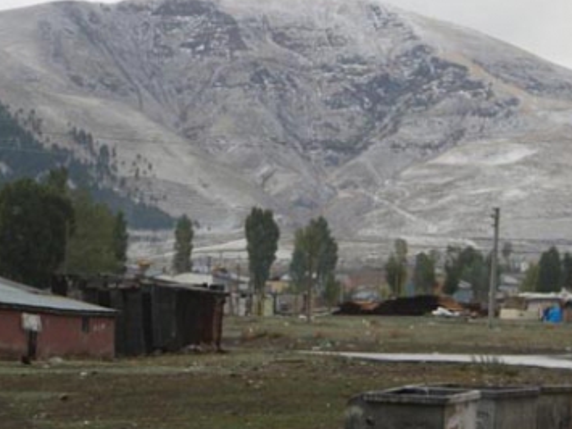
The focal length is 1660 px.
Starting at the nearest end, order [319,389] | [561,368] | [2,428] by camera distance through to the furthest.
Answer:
1. [2,428]
2. [319,389]
3. [561,368]

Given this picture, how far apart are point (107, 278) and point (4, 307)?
1073 centimetres

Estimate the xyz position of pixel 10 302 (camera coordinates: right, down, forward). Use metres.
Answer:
(-10.17, 3.24, 61.31)

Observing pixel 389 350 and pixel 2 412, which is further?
pixel 389 350

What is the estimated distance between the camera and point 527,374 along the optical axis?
139 ft

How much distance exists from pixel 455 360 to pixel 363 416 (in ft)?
130

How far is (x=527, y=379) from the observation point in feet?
128

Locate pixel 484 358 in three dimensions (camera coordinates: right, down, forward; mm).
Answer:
(6067, 4414, 51074)

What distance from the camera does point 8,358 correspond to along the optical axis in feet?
194

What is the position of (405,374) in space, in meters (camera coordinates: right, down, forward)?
(3.07, 4.12, 42.90)

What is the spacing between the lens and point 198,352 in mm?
67022

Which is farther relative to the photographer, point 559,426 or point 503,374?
point 503,374

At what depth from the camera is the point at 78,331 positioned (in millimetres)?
63730

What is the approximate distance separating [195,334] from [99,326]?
6.21m

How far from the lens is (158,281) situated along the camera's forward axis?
73.4 metres

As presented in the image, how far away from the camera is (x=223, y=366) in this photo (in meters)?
49.8

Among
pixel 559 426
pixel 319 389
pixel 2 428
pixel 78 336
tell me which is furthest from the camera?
pixel 78 336

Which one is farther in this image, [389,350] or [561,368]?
[389,350]

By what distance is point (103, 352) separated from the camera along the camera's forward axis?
6503 centimetres

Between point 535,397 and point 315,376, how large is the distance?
26.7m

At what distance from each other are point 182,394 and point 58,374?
899 centimetres

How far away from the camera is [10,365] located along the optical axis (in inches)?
1990

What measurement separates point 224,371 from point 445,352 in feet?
66.4
